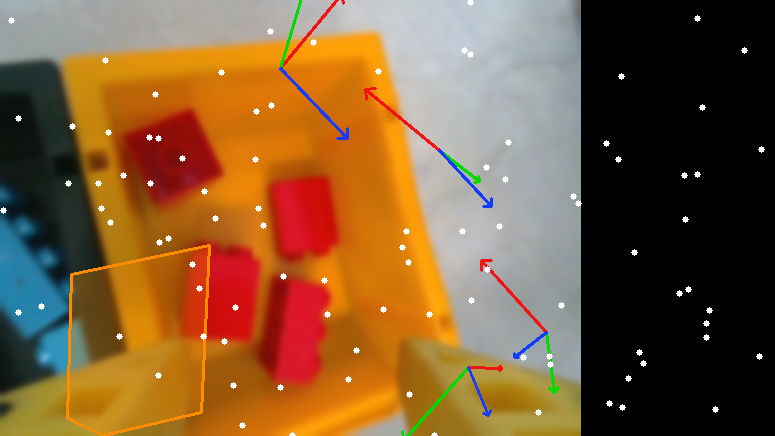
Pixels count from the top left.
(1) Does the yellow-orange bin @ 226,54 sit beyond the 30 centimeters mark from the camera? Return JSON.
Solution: {"result": false}
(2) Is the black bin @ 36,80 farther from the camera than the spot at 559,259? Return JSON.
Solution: {"result": false}
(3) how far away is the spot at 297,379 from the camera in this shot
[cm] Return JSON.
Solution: {"result_cm": 18.6}
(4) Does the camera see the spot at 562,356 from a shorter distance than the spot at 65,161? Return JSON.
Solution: {"result": false}
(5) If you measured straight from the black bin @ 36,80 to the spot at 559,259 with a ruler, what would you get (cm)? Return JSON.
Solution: {"result_cm": 32.7}
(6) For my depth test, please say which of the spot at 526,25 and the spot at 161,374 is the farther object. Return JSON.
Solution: {"result": "spot at 526,25"}
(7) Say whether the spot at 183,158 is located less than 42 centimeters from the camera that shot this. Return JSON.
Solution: {"result": true}
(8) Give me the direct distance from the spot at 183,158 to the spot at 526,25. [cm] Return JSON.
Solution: {"result_cm": 27.7}
